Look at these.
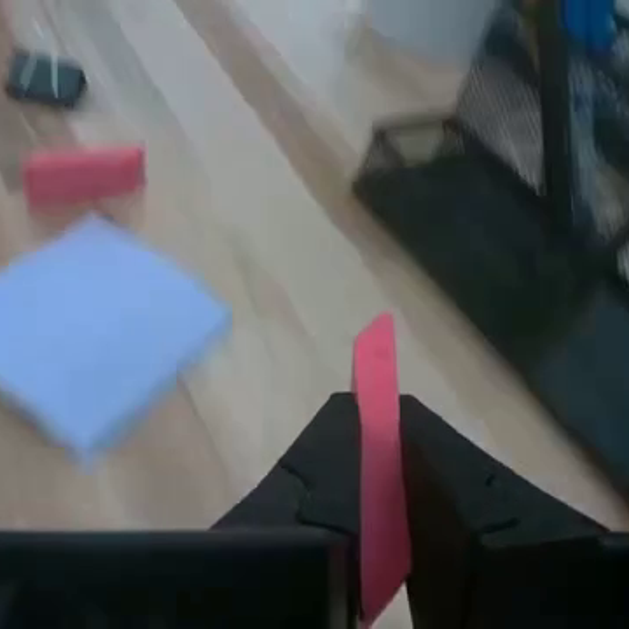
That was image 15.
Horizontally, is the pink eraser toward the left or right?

left

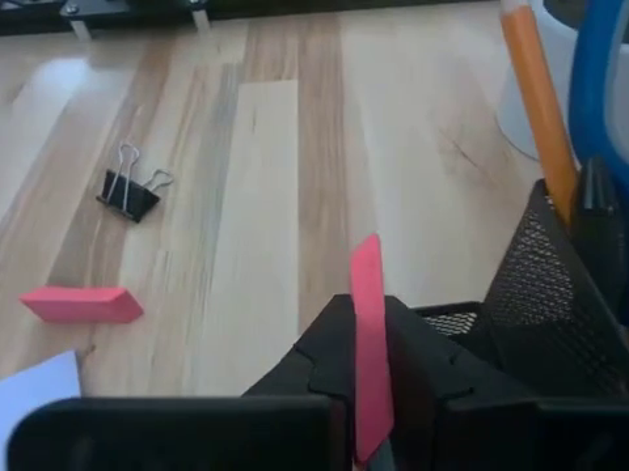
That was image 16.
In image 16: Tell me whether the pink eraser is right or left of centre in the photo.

left

